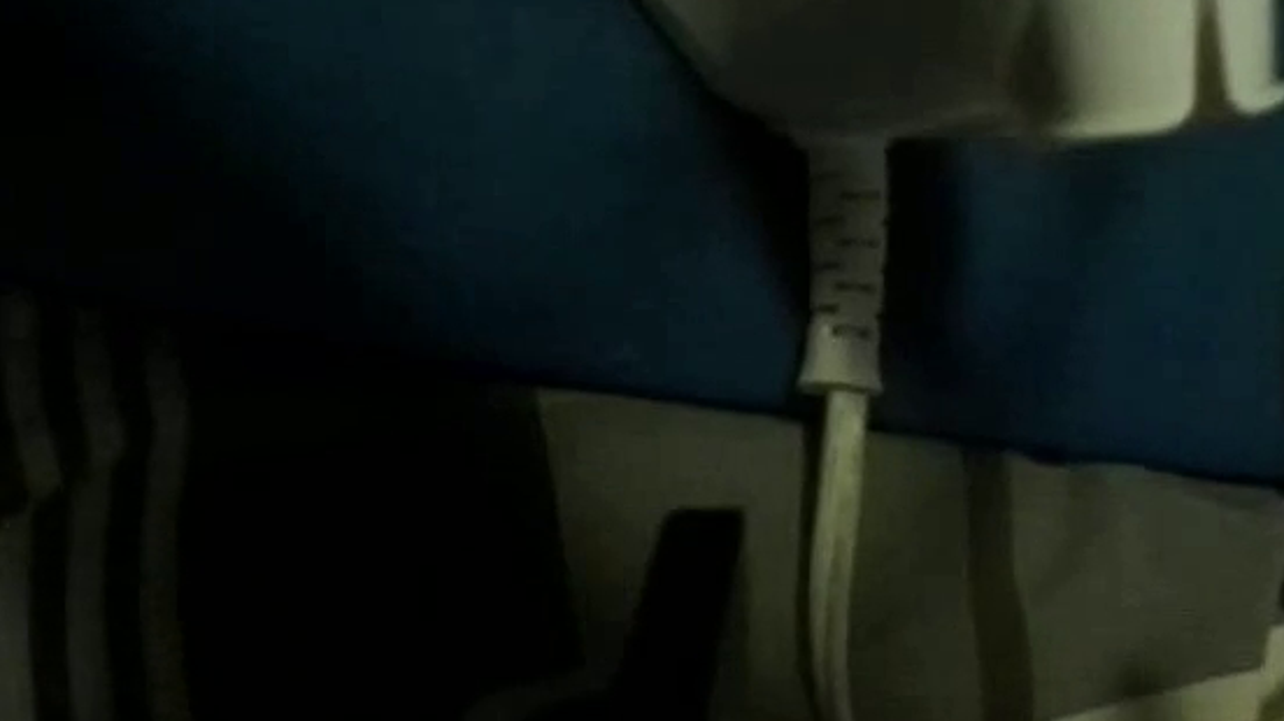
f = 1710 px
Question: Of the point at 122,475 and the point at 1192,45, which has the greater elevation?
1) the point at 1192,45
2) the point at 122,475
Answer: 1

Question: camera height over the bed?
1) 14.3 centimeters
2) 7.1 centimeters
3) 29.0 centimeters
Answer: 3

